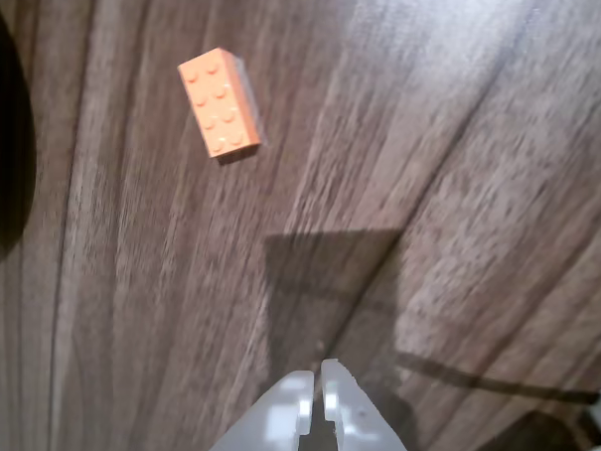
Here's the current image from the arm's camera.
dist the spot at pixel [58, 170] to the spot at pixel [137, 313], in centimeters? Return JSON. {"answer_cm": 8.1}
What's the z-distance of the spot at pixel [137, 313] from the camera, in centimeters? Return JSON. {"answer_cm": 17.1}
Camera-wise, the spot at pixel [8, 369] or the spot at pixel [261, 36], which is closer? Return JSON. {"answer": "spot at pixel [261, 36]"}
Depth check: which is nearer the camera, the spot at pixel [514, 174] or the spot at pixel [127, 138]? Return JSON. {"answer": "spot at pixel [514, 174]"}
Need the farther of the spot at pixel [38, 435] and the spot at pixel [58, 170] from the camera. Return JSON. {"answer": "spot at pixel [38, 435]"}
Measure the spot at pixel [514, 174] to the spot at pixel [127, 138], straight line. (Unit: centimeters) Return JSON. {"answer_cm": 15.3}
